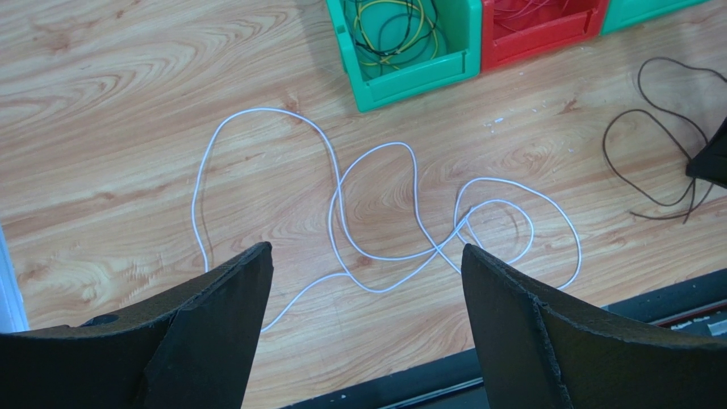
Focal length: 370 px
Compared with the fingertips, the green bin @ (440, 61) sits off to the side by 64 mm to the right.
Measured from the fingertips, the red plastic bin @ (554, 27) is 312 mm away.
